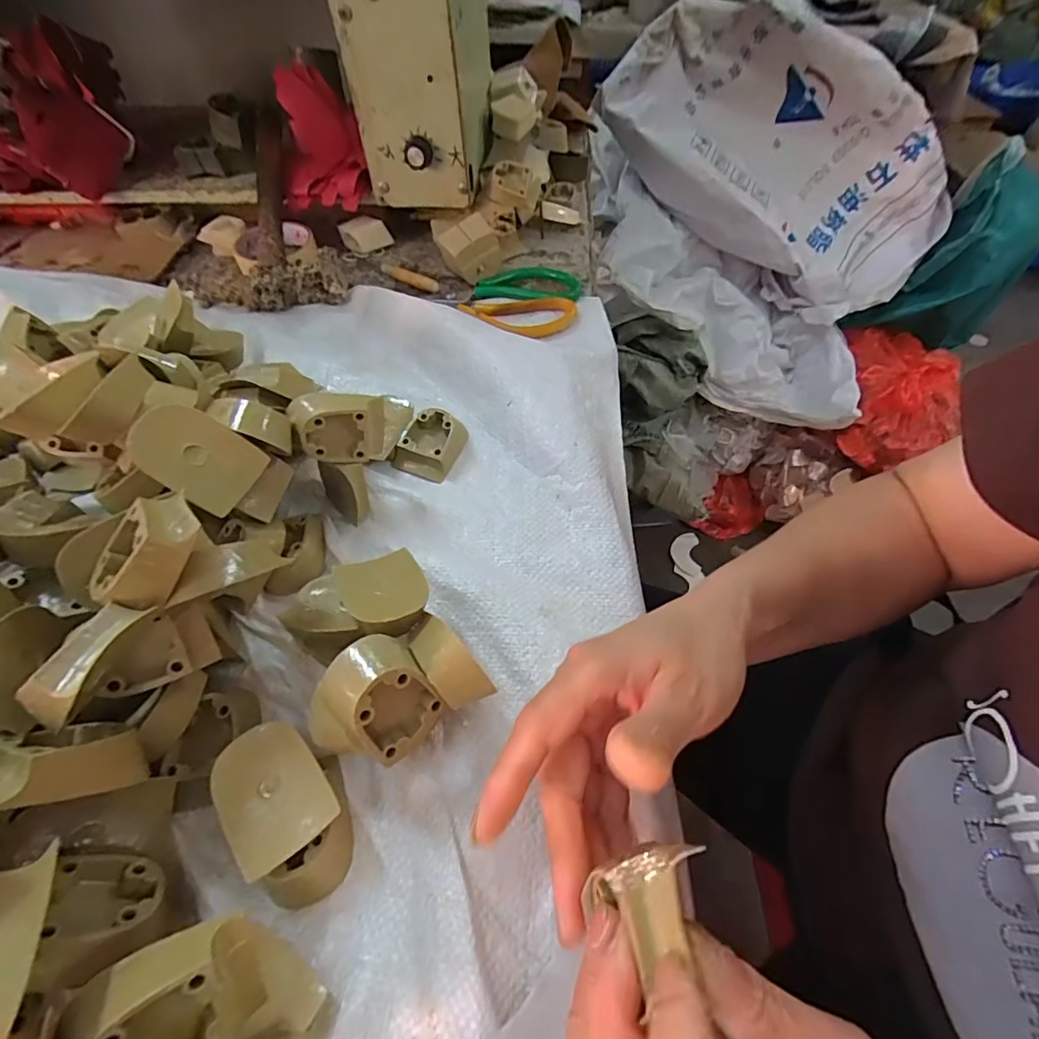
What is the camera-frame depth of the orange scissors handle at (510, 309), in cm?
46.9
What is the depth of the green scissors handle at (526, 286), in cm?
50.1
